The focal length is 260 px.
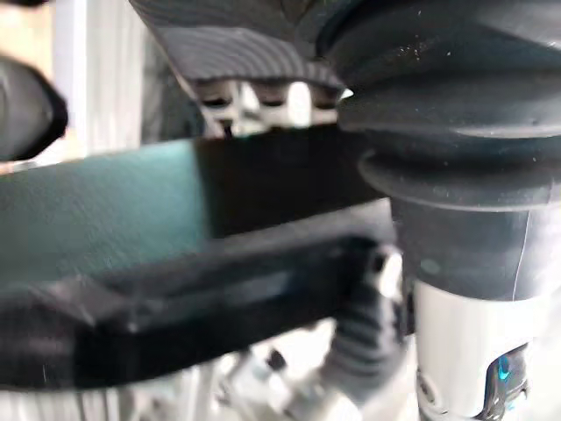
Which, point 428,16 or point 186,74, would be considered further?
point 186,74

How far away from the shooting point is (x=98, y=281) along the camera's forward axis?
0.10m

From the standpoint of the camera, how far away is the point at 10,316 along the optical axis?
79 millimetres

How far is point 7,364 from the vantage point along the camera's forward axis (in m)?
0.08

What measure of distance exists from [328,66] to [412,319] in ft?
0.31

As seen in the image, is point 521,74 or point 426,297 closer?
point 521,74

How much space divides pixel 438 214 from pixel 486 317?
0.04 m

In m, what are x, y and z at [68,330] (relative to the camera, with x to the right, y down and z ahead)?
(-0.088, 0.044, 0.106)

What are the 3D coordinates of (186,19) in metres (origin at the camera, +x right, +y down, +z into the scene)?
(-0.029, -0.056, 0.075)

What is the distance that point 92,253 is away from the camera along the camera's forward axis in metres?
0.10

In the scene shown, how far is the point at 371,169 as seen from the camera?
3.08 inches

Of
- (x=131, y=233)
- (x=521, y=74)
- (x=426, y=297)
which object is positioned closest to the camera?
(x=521, y=74)

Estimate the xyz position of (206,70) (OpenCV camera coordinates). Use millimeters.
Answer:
(-29, -52, 93)

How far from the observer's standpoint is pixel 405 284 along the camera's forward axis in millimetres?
94

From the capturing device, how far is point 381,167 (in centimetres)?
7.5

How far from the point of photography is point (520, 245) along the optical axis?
0.219 ft

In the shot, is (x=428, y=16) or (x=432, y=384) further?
(x=432, y=384)

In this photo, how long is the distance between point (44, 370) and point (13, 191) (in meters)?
0.06

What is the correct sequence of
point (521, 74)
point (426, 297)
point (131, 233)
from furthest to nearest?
point (131, 233) > point (426, 297) > point (521, 74)

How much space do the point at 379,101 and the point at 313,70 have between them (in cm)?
3.6

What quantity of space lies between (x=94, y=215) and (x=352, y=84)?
111mm

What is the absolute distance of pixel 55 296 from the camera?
98 millimetres

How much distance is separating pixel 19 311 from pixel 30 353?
0.02m
